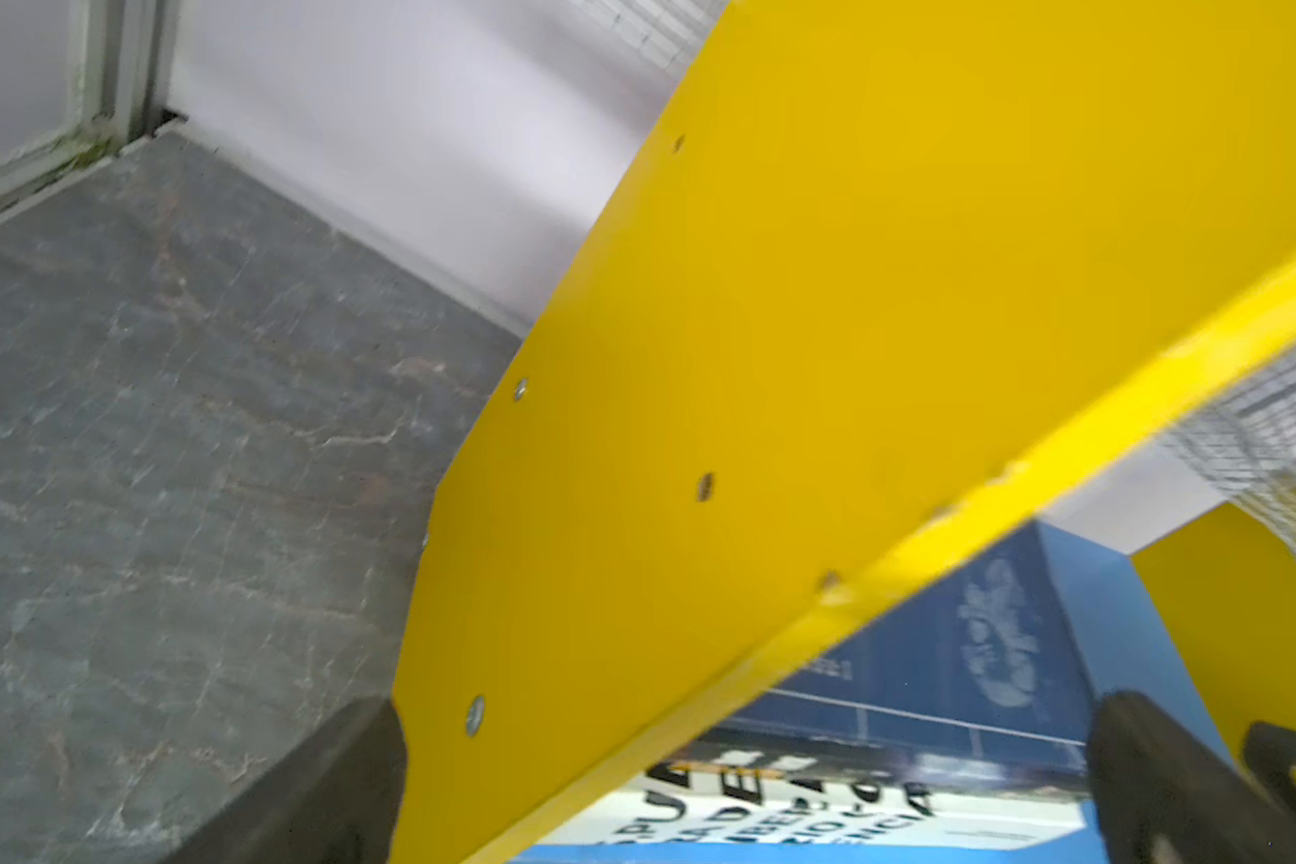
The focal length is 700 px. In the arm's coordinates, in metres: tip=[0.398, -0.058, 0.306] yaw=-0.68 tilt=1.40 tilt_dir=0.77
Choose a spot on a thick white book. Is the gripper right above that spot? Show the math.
Thick white book: pixel (801, 806)
Going straight down, the gripper lands: below the image
Error right in the image ~ 0.098 m
Error up in the image ~ 0.043 m
Image right, in the arm's axes = (cos(yaw), sin(yaw)) = (cos(-0.68), sin(-0.68)) = (0.778, -0.629)
Image up, in the arm's axes = (-sin(yaw), cos(yaw)) = (0.629, 0.778)
Move = error right * image right + error up * image up = 0.098 * (0.778, -0.629) + 0.043 * (0.629, 0.778) = (0.103, -0.028) m
New position = tip + move = (0.398, -0.058) + (0.103, -0.028) = (0.501, -0.086) m
Distance to move = sqrt(0.103**2 + (-0.028)**2) = 0.107 m
Lined up (within 0.02 m)? 0.107 >= 0.02, so no
